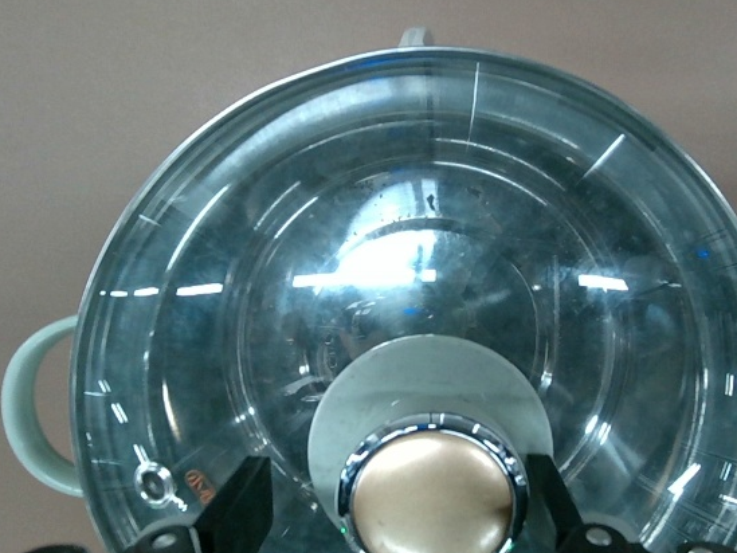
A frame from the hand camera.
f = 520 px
Q1. If the tan knob and the grey loop handle traded places in a tray, with the tan knob moving to where the grey loop handle is, which way in the image would the tan knob move, right or left?
A1. left

Q2. If one arm comes in from the left edge of the photo and another from the right, which arm is farther from the grey loop handle, right or left?
A2. right

Q3. Is `depth(the tan knob) - depth(the grey loop handle)` negative or positive?
A3. negative

Q4. Which wording, farther from or closer to, turns 'the tan knob is ___ the lens than the grey loop handle' into an incorrect statement?
A4. farther from

